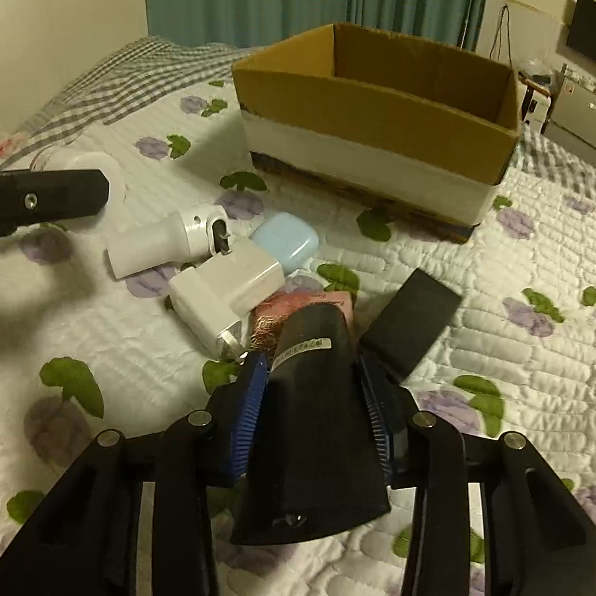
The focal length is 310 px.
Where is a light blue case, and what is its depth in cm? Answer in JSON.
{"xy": [284, 241], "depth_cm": 24.0}
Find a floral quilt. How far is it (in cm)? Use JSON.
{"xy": [538, 252], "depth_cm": 24.1}
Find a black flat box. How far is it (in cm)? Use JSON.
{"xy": [409, 324], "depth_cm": 17.5}
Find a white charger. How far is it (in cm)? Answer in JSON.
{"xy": [226, 294], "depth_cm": 19.7}
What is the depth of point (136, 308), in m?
0.197
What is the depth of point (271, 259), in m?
0.217
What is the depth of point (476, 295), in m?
0.207
